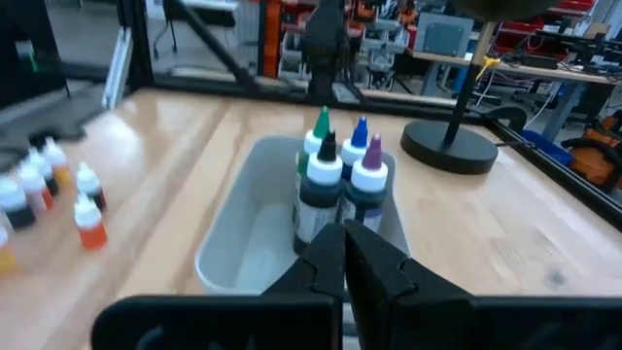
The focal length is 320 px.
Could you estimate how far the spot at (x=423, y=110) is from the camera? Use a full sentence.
Relative to the camera, the spot at (x=423, y=110) sits at a depth of 26.5 inches.

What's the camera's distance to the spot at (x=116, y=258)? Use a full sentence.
The distance from the camera to the spot at (x=116, y=258) comes out to 10.4 inches.

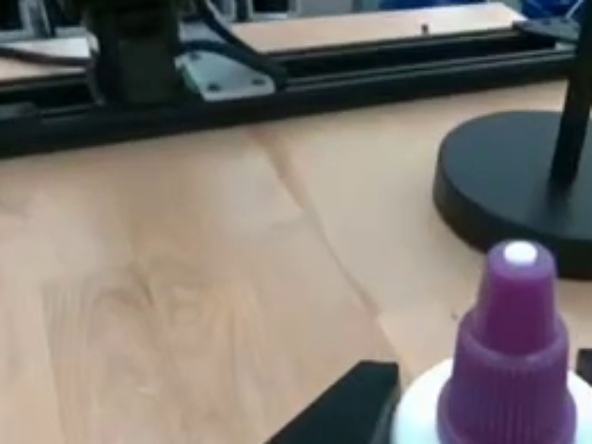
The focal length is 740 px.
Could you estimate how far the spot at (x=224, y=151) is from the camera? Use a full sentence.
Relative to the camera, the spot at (x=224, y=151) sits at a depth of 19.2 inches.

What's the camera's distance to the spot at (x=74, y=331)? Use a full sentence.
The distance from the camera to the spot at (x=74, y=331) comes out to 13.8 inches.

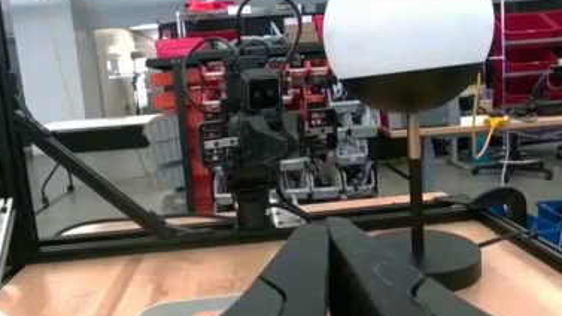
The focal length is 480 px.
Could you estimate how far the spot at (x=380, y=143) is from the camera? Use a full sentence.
Relative to the camera, the spot at (x=380, y=143) sits at a depth of 104.9 inches.

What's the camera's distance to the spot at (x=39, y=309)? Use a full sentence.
The distance from the camera to the spot at (x=39, y=309) comes out to 23.4 inches.

